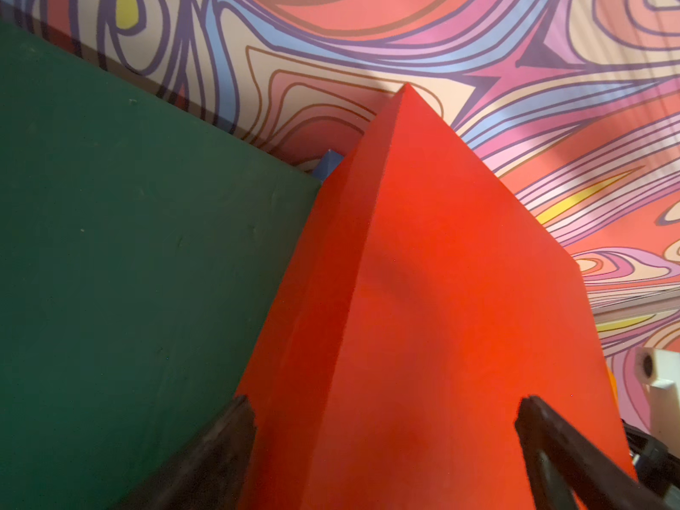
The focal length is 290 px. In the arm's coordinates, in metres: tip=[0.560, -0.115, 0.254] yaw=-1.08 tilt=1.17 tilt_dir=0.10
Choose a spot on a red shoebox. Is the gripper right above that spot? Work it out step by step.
Red shoebox: pixel (416, 286)
Going straight down, the gripper lands at: (365, 413)
Error right in the picture ≈ 0.025 m
Error up in the picture ≈ 0.051 m
Picture right, in the arm's axes = (cos(yaw), sin(yaw)) = (cos(-1.08), sin(-1.08)) = (0.471, -0.882)
Picture up, in the arm's axes = (-sin(yaw), cos(yaw)) = (0.882, 0.471)
Move = error right * picture right + error up * picture up = 0.025 * (0.471, -0.882) + 0.051 * (0.882, 0.471) = (0.057, 0.002) m
Target = tip + move = (0.560, -0.115) + (0.057, 0.002) = (0.617, -0.113) m
Distance to move = sqrt(0.057^2 + 0.002^2) = 0.057 m
Lined up (within 0.02 m)? 0.057 >= 0.02, so no
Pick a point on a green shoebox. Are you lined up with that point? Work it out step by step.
Green shoebox: pixel (127, 241)
Going straight down, the gripper lands at: (365, 413)
Error right in the picture ≈ -0.089 m
Error up in the picture ≈ 0.083 m
Picture right, in the arm's axes = (cos(yaw), sin(yaw)) = (cos(-1.08), sin(-1.08)) = (0.471, -0.882)
Picture up, in the arm's axes = (-sin(yaw), cos(yaw)) = (0.882, 0.471)
Move = error right * picture right + error up * picture up = -0.089 * (0.471, -0.882) + 0.083 * (0.882, 0.471) = (0.031, 0.118) m
Target = tip + move = (0.560, -0.115) + (0.031, 0.118) = (0.591, 0.003) m
Distance to move = sqrt(0.031^2 + 0.118^2) = 0.122 m
Lined up (within 0.02 m)? 0.122 >= 0.02, so no
